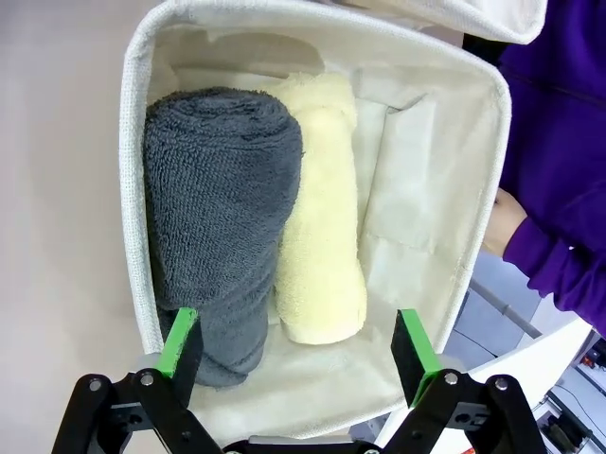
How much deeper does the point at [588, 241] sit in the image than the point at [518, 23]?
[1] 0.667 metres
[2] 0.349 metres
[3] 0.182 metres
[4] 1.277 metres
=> [3] 0.182 metres
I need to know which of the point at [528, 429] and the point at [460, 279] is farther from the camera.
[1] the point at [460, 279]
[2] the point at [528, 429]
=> [1] the point at [460, 279]
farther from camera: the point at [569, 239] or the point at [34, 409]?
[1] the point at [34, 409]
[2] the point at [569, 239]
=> [2] the point at [569, 239]
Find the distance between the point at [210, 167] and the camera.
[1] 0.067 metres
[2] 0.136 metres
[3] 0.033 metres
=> [2] 0.136 metres
